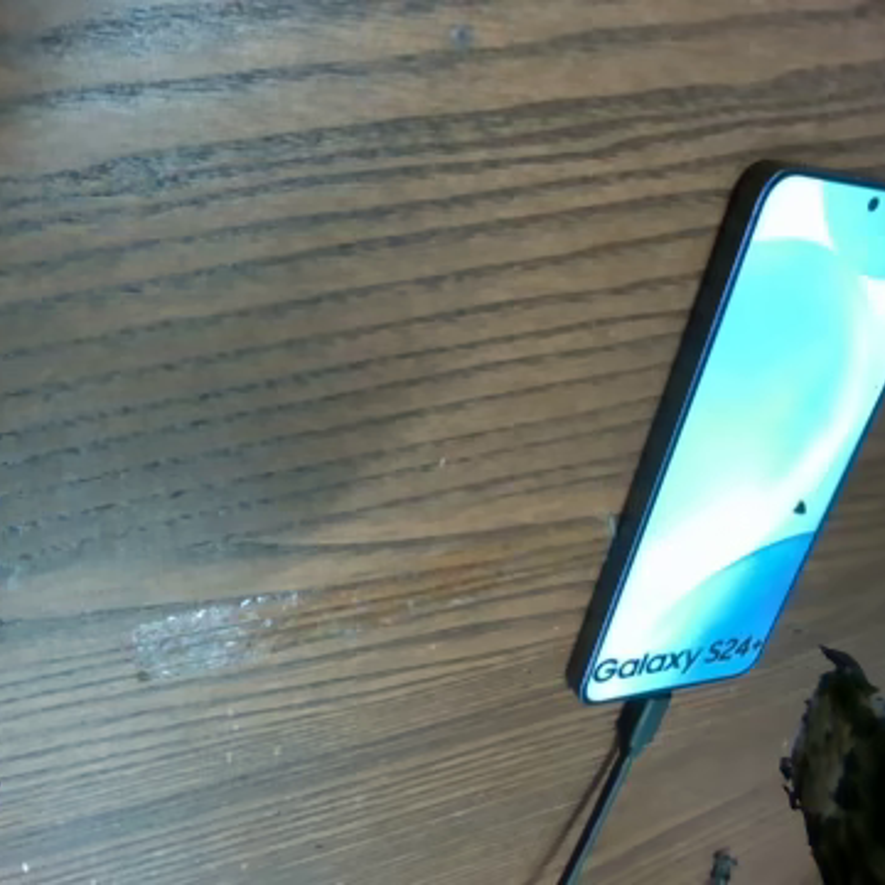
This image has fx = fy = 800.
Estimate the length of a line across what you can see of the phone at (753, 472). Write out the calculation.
Actual span: about 15.5 cm
Edges: (678, 687), (858, 177)
Span in pixels = sqrt((858 - 678)^2 + (687 - 177)^2) = 541 px
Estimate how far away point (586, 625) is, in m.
0.231
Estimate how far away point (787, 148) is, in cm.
18.3
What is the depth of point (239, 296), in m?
0.147
